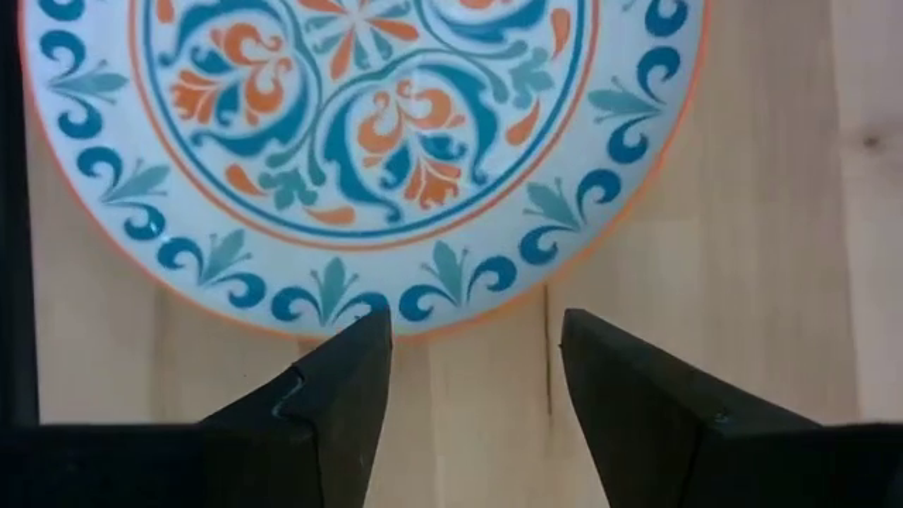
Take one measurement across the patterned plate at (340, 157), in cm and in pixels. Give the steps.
Real size ≈ 17.5 cm
Edges: (62, 168), (653, 168)
Size in the image = 653 - 62 = 591 px
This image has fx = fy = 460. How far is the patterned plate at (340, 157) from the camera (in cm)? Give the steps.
Distance = focal length * real size / size in the image = 460 * 17.5 / 591 = 13.6 cm
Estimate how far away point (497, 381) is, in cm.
14.7
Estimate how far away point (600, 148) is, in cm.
13.4
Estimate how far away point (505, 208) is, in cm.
13.9
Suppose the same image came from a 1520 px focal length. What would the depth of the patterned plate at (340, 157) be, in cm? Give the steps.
Distance = focal length * real size / size in the image = 1520 * 17.5 / 591 = 45.0 cm
